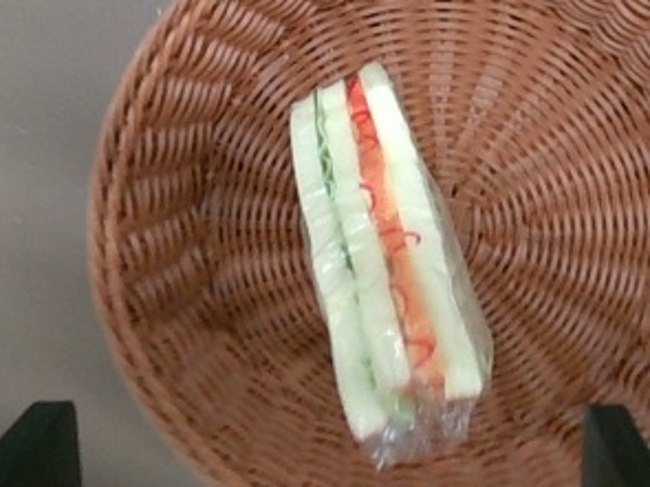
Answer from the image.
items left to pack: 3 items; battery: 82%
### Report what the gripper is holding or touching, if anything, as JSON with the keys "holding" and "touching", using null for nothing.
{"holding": null, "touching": null}

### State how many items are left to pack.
3 items

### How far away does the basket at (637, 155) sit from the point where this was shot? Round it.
It's roughly 38 cm from the lens.

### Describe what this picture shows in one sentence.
A sandwich in clear plastic wrap lies in a round brown woven basket on a grey surface, with two dark gripper fingers visible at the lower corners.

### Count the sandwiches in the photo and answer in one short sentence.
There is one sandwich.

